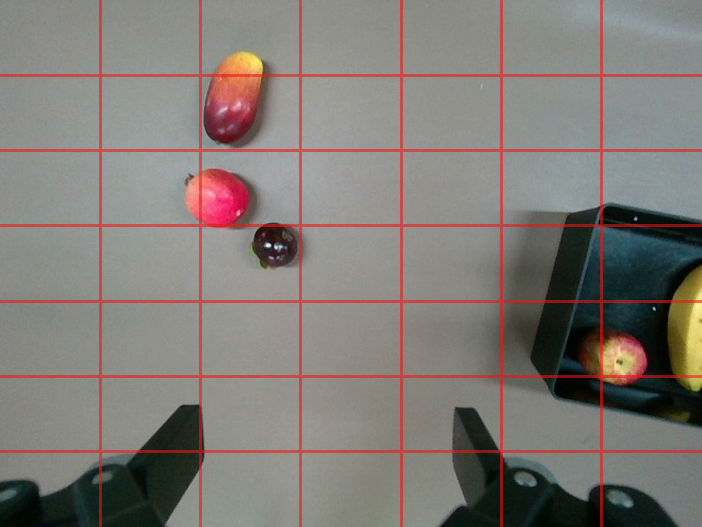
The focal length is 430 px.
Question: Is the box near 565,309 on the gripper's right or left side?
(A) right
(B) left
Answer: A

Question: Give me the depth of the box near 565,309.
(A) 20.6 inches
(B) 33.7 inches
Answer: A

